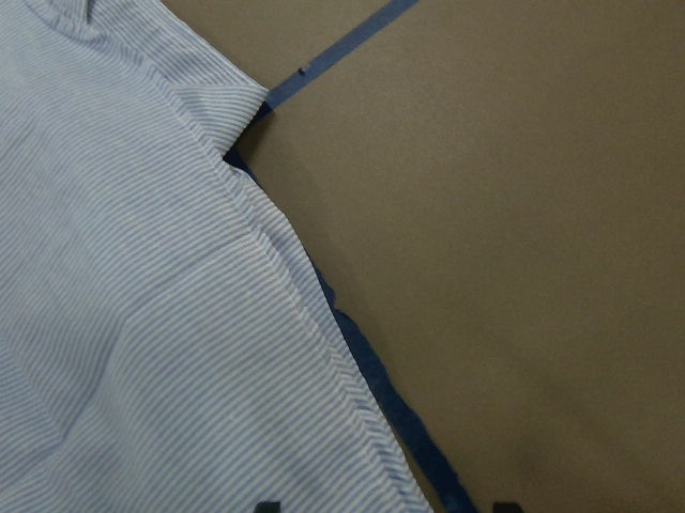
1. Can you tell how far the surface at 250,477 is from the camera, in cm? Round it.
15
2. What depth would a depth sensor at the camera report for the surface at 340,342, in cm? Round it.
19
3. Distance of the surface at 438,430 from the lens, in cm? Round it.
18
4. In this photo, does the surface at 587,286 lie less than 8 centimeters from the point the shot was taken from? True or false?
False.
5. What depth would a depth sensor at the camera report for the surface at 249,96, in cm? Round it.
22
